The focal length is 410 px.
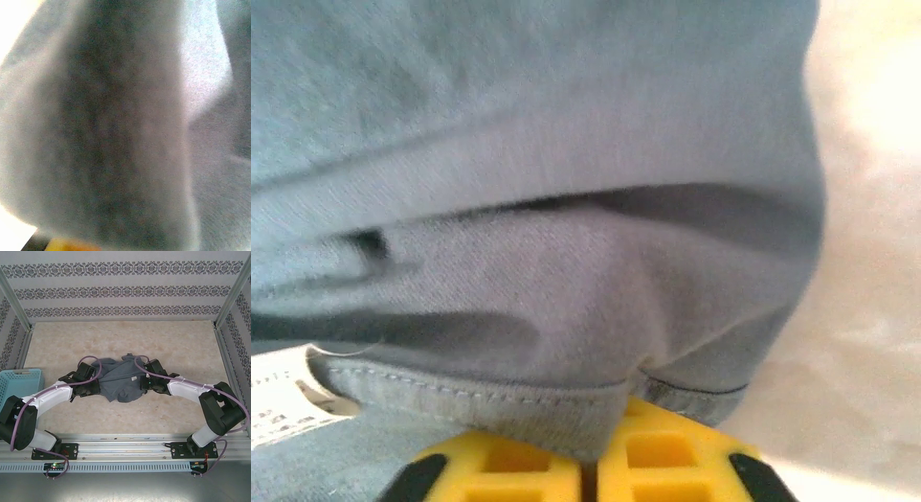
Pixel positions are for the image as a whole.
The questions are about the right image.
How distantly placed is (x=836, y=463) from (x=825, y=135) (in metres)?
0.091

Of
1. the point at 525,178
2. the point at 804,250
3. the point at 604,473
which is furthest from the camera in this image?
the point at 804,250

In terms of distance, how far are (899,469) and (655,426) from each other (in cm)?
8.0

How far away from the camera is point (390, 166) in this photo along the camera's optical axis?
8.0cm

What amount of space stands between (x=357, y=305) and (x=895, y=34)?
15.1cm

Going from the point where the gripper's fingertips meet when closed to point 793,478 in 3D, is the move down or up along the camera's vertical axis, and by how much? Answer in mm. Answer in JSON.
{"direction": "down", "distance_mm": 26}

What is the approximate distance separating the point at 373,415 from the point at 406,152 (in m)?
0.050

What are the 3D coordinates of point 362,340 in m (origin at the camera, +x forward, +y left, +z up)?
(0.072, 0.039, -0.015)

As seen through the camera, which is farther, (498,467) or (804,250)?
(804,250)

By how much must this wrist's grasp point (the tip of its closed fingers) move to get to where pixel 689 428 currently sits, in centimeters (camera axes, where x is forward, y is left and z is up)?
(-2.2, -1.7, 0.5)

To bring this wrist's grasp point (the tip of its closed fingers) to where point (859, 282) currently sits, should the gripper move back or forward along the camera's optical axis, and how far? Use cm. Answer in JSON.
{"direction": "forward", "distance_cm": 1.8}

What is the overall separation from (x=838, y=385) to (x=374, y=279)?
11.7 cm

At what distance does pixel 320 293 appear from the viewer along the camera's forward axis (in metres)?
0.073

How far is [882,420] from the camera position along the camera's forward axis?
107 mm

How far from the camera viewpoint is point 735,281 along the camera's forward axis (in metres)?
0.095

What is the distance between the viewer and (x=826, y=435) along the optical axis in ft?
0.363

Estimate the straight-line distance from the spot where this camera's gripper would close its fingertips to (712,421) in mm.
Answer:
39

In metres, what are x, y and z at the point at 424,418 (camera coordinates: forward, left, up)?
(0.070, 0.028, -0.028)

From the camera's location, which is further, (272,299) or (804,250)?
(804,250)

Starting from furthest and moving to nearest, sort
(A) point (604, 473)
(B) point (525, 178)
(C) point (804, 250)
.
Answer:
1. (C) point (804, 250)
2. (B) point (525, 178)
3. (A) point (604, 473)

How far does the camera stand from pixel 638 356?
0.072 m

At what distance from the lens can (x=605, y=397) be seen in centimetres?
6.7

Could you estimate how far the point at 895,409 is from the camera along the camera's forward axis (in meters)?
0.107

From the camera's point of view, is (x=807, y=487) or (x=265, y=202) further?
(x=807, y=487)

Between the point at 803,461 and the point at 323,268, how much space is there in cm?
12.6

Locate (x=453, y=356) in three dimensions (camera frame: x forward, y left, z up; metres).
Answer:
(0.069, 0.022, -0.017)

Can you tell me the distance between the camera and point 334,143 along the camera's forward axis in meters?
0.080
